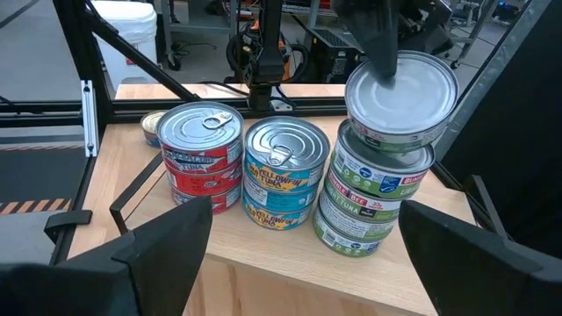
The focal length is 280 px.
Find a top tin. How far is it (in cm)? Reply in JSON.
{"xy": [199, 126], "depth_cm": 29.0}
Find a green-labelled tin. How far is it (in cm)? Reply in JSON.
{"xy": [385, 175], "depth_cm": 22.4}
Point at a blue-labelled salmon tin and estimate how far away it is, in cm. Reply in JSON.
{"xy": [287, 144], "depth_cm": 28.7}
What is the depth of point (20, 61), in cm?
232.4
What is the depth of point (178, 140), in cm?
27.2
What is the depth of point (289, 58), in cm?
230.4
